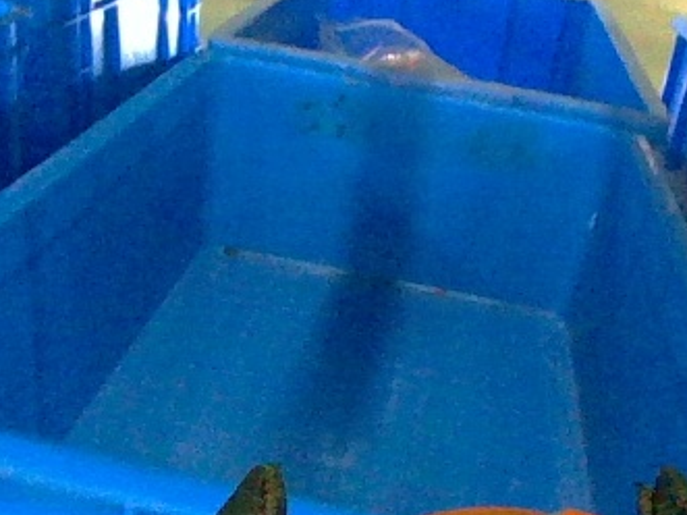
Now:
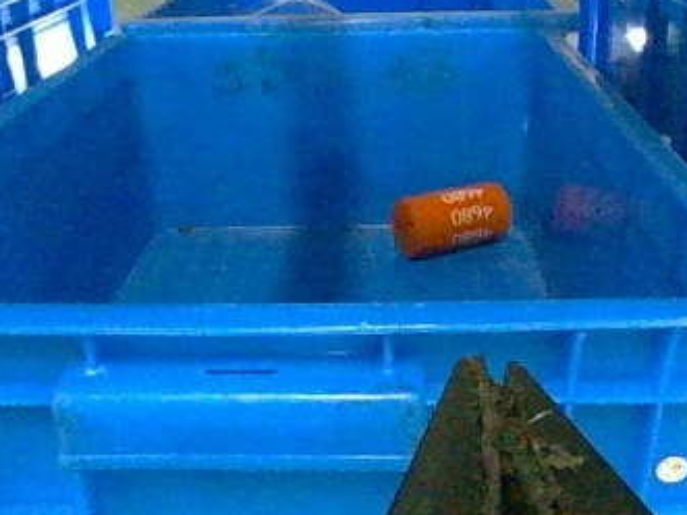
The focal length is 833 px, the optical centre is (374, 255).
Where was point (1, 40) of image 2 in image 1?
[87, 17]
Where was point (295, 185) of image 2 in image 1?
[349, 233]
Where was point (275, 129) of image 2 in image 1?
[340, 175]
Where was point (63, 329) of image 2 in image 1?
[107, 494]
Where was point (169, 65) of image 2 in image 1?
[248, 91]
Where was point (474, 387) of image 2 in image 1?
on the gripper
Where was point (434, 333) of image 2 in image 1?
out of view
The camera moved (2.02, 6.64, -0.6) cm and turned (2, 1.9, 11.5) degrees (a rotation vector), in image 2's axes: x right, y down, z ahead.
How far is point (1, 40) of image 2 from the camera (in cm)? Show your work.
Match in image 1: (87, 17)
Lens distortion: small
Corrected for the turn = (87, 17) rotated by (-2, -1.9, -11.5) degrees = (19, 110)
Parallax in y = 110 - 40 = 70 px
Pixels from centre = 110 - 255 = -145 px
Depth = (focal length · move down - pixels from centre · move ahead) / parallax = (833 · 6.64 - (-145) · (-0.6)) / 70 = (5531.12 - 87) / 70 = 5444.12 / 70 = 77.8 cm
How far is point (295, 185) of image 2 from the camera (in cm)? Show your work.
Match in image 1: (349, 233)
Lens distortion: small
Corrected for the turn = (349, 233) rotated by (-2, -1.9, -11.5) degrees = (321, 270)
Parallax in y = 270 - 185 = 85 px
Pixels from centre = 270 - 255 = 15 px
Depth = (focal length · move down - pixels from centre · move ahead) / parallax = (833 · 6.64 - 15 · (-0.6)) / 85 = (5531.12 - (-9)) / 85 = 5540.12 / 85 = 65.2 cm
